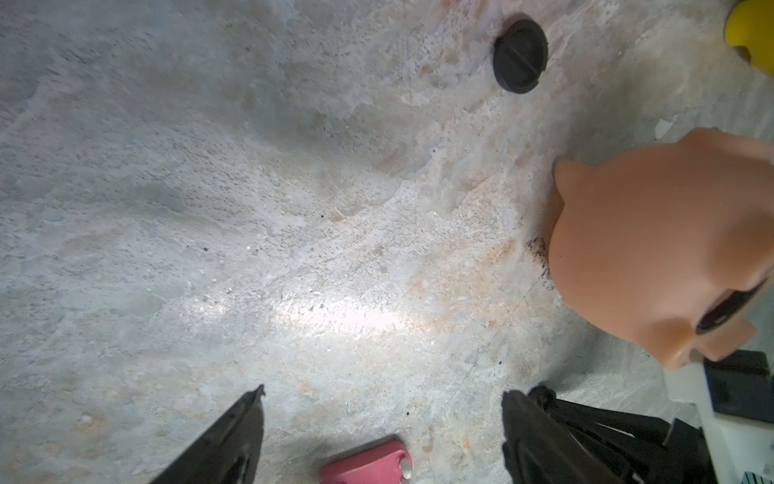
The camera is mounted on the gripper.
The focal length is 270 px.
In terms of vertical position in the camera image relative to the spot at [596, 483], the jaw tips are further up.
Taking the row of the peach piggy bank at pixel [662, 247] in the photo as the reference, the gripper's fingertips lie below it.
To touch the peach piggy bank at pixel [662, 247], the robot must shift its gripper 14.2cm right, 2.6cm up and 5.9cm forward.
